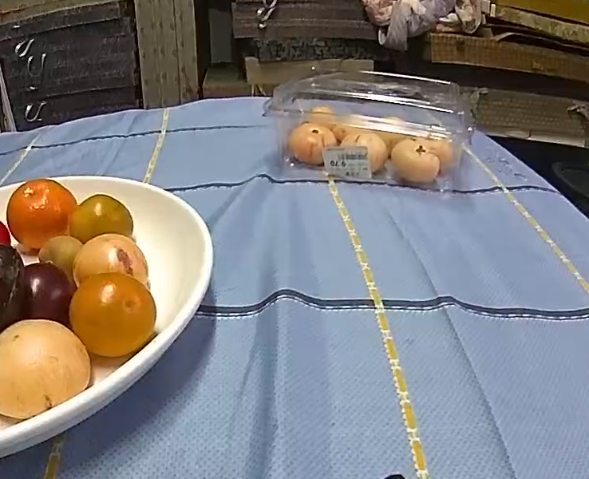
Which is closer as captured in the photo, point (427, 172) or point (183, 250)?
point (183, 250)

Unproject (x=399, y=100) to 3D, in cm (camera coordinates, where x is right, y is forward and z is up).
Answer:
(9.4, 40.7, 12.1)

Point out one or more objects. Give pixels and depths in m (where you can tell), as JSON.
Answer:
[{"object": "blue checked cloth", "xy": [257, 378], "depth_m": 0.212}, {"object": "clear box", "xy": [373, 127]}]

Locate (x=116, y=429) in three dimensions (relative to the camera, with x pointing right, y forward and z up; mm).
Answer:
(-72, 182, -78)

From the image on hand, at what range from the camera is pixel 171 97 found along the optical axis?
1.32 m

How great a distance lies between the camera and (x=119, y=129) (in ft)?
1.77

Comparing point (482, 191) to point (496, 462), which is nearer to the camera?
point (496, 462)

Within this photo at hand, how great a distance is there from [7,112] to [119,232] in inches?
48.97

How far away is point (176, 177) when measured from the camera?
41.2cm

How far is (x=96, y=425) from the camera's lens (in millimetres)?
183

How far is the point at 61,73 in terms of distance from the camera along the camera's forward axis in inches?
48.16

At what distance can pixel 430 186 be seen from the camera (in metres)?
0.41

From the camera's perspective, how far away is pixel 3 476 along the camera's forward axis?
154 millimetres

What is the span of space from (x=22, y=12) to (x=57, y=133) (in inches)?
35.34

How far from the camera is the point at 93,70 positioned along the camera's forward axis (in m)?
1.24

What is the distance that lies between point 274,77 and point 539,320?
1145 millimetres

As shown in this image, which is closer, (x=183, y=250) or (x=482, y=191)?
(x=183, y=250)

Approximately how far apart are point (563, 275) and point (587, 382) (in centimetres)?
9.9
